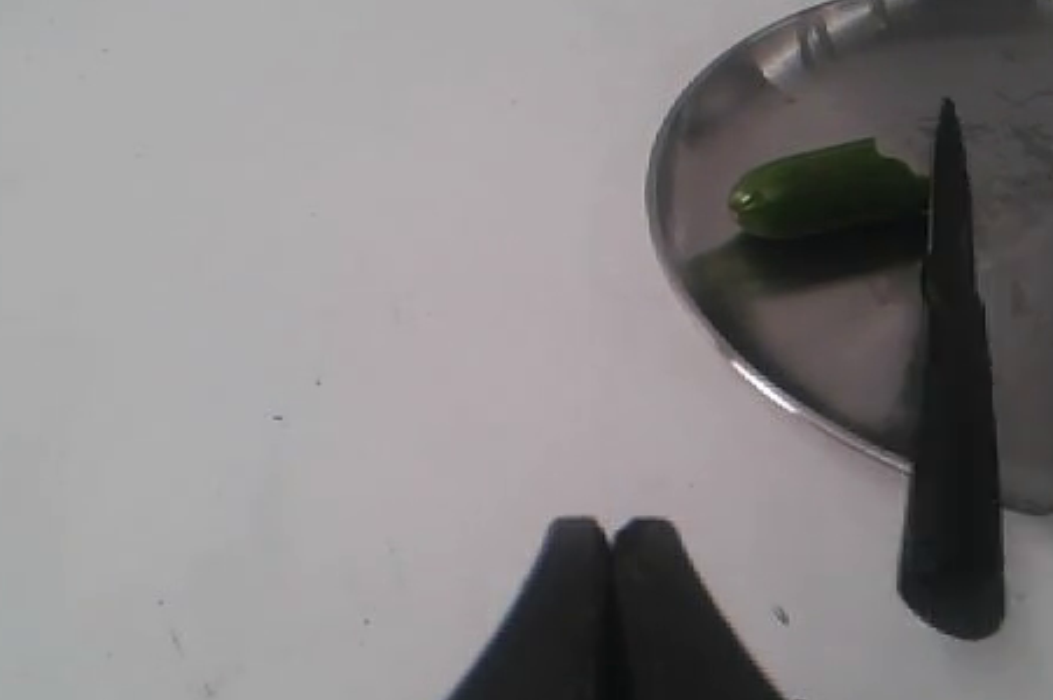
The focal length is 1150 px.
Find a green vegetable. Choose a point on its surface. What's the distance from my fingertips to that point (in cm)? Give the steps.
Where the fingertips would meet: at (612, 601), depth ≈ 12.0 cm
Green vegetable: at (846, 185), depth ≈ 34.6 cm
Ahead = object depth - fingertip depth = 34.6 - 12.0 = 22.6 cm
Right of the fingertips ≈ 7.3 cm
Down from the fingertips ≈ -6.5 cm
Distance = √(ahead² + right² + down²) = √(22.6² + 7.3² + (-6.5)²) = 24.6 cm
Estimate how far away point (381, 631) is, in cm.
25.8
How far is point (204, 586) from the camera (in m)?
0.270
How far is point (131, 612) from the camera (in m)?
0.266
